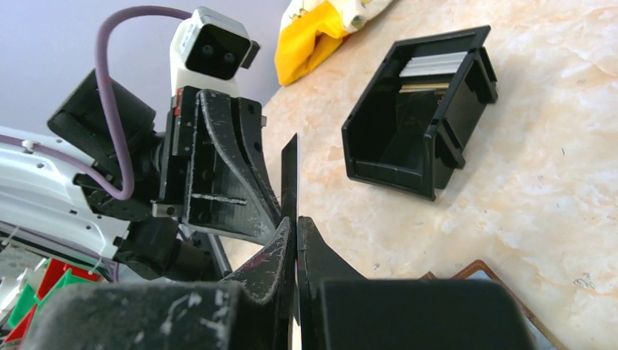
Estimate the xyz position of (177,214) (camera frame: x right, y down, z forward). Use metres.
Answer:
(-0.096, 0.029, 0.233)

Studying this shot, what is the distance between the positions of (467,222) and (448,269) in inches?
1.98

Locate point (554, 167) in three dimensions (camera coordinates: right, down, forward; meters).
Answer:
(0.222, -0.007, 0.287)

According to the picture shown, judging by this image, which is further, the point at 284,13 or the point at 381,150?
the point at 284,13

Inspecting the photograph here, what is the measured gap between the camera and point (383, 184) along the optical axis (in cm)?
36.0

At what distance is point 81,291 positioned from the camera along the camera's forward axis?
33 millimetres

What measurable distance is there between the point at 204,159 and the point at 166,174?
3.0 cm

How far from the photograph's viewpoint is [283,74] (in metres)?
0.704

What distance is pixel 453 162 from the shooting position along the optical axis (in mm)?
333

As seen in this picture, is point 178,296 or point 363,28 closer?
point 178,296

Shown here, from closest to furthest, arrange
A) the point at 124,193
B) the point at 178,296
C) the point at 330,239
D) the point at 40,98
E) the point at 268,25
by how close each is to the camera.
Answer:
the point at 178,296
the point at 124,193
the point at 330,239
the point at 40,98
the point at 268,25

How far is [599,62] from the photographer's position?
0.312 m

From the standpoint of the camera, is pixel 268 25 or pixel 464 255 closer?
pixel 464 255

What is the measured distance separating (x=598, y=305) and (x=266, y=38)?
0.725 meters

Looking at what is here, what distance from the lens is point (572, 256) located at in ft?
0.801

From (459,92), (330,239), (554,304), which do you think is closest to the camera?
(554,304)

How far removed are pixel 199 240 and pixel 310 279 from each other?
55.5 centimetres

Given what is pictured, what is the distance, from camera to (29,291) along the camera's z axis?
87.6 centimetres

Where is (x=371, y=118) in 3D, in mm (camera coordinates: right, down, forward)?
(78, -70, 399)

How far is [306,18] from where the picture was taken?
629 millimetres

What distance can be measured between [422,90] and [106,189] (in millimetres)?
358

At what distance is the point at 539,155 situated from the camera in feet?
0.989

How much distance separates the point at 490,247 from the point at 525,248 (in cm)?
2.6
